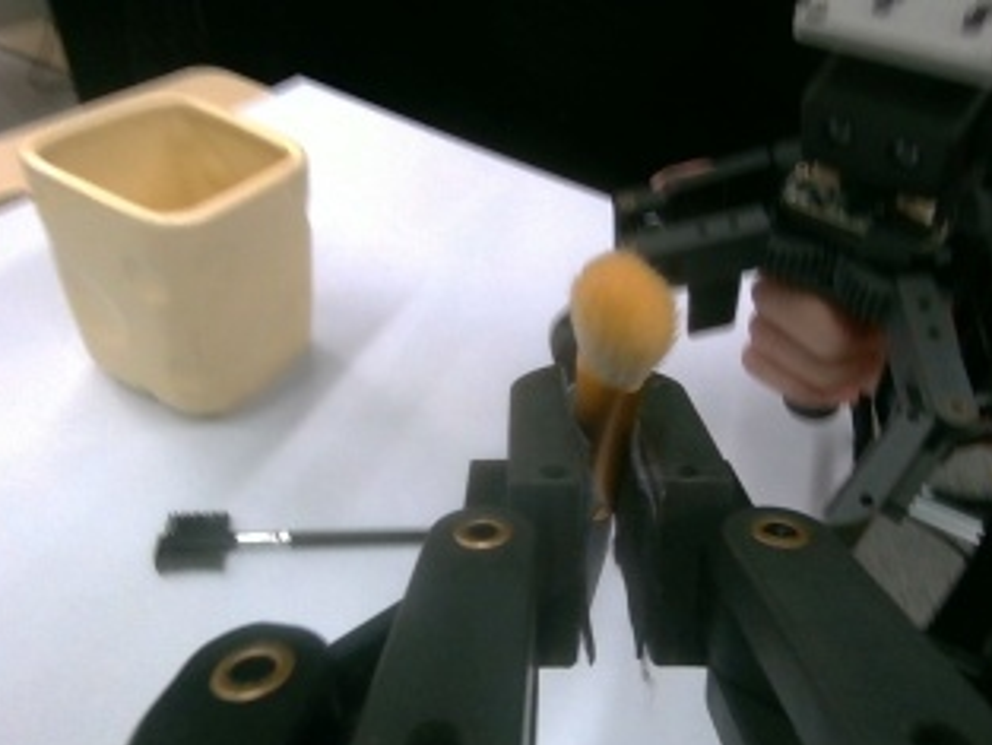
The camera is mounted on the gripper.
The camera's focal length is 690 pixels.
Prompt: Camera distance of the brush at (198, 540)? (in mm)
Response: 270

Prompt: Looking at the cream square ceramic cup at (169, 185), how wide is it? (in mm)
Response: 101

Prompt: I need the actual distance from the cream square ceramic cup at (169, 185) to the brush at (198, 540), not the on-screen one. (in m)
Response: 0.165

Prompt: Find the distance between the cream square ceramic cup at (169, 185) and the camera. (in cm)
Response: 31.7

